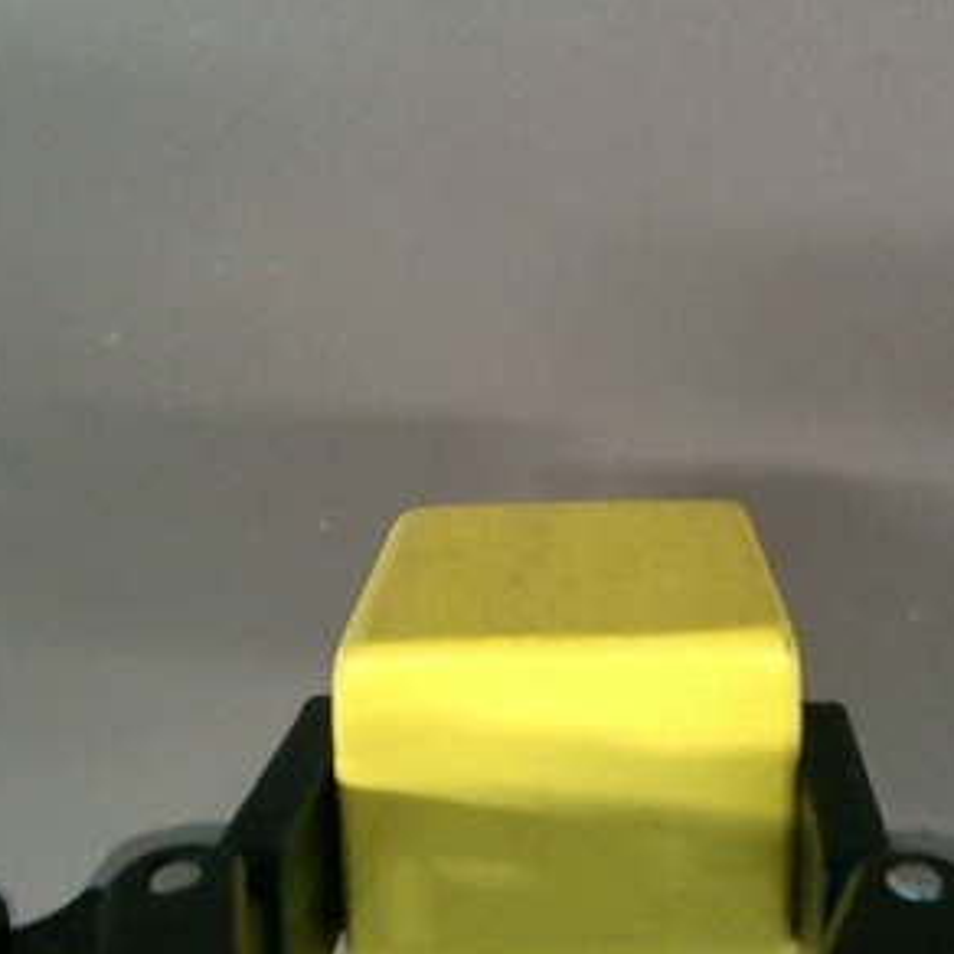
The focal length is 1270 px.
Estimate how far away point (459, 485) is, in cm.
24.0
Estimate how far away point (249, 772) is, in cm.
25.7
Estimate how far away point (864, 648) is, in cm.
24.4
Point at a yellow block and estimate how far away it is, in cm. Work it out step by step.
Position in the image: (570, 697)
Endpoints: (341, 788), (794, 766)
Span in the image = √((794 - 341)² + (788 - 766)²) = 454 px
Real span ≈ 4.8 cm
Depth = focal length × real span / span in the image = 1270 × 4.8 / 454 = 13.4 cm
